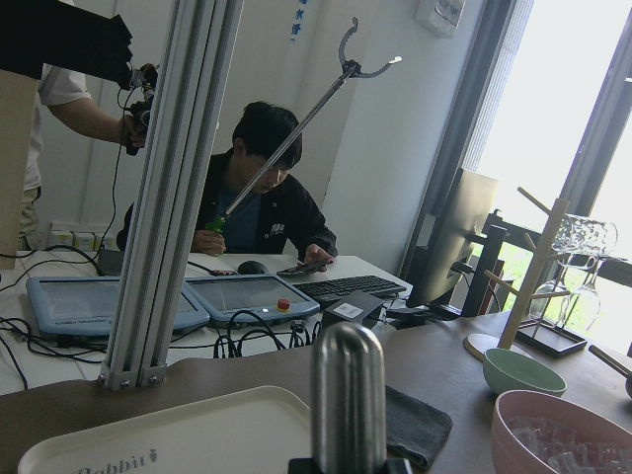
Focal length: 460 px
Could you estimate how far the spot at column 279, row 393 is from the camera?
approx. 59.0 centimeters
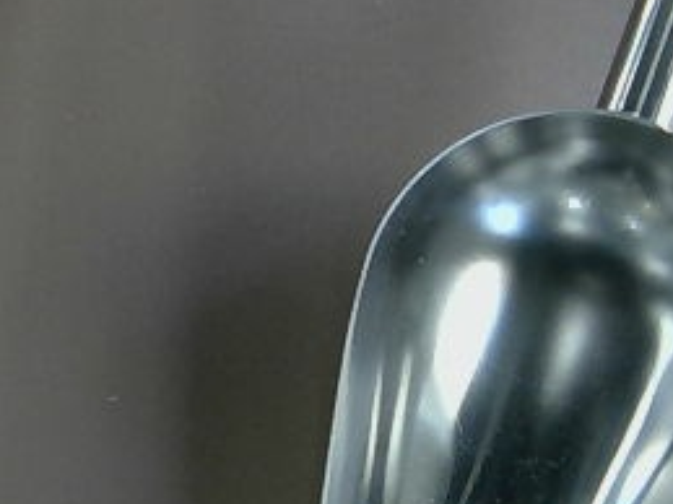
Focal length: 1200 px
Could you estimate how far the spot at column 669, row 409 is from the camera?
approx. 29.1 centimeters
